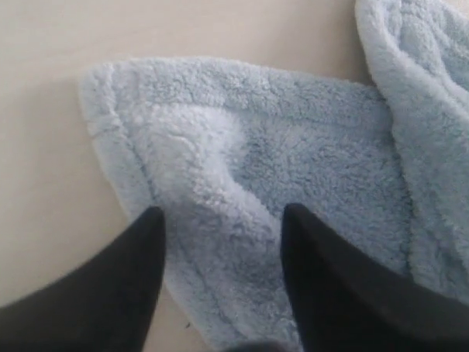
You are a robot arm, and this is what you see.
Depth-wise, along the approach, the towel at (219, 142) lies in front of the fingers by 2.5 cm.
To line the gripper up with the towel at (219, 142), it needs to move 0.3 cm left.
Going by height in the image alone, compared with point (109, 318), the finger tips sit higher.
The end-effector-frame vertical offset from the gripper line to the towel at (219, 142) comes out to 2.7 cm up.
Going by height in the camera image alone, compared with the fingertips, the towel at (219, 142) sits higher.
